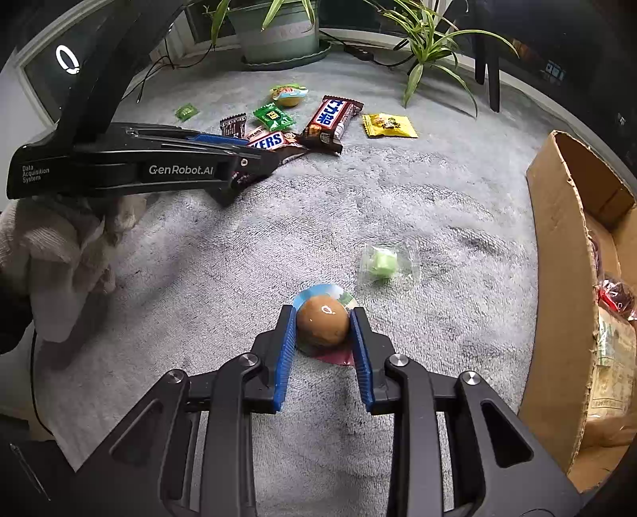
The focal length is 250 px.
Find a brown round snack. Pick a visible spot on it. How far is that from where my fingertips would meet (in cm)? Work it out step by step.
Where the fingertips would meet: pixel (321, 319), depth ≈ 12.9 cm
Brown round snack: pixel (321, 318), depth ≈ 11.6 cm
Forward = object depth - fingertip depth = 11.6 - 12.9 = -1.3 cm
Right of the fingertips ≈ 0.0 cm
Down from the fingertips ≈ -0.4 cm
Total distance = √(forward² + right² + down²) = √((-1.3)² + 0.0² + (-0.4)²) = 1.4 cm
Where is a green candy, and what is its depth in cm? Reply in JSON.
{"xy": [275, 119], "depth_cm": 20.9}
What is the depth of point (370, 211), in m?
0.161
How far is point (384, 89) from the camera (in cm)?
23.9
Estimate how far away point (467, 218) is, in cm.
15.3
